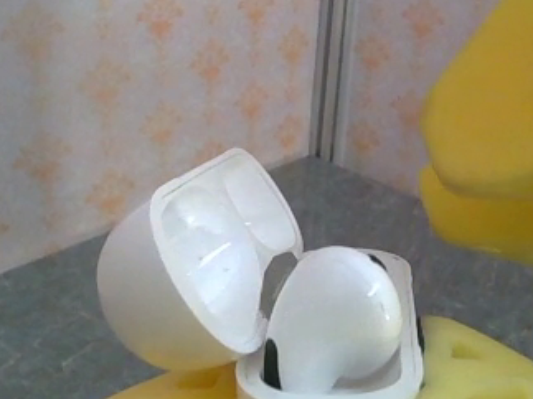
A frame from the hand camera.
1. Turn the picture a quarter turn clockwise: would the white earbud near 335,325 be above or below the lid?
below
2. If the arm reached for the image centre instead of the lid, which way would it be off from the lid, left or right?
right
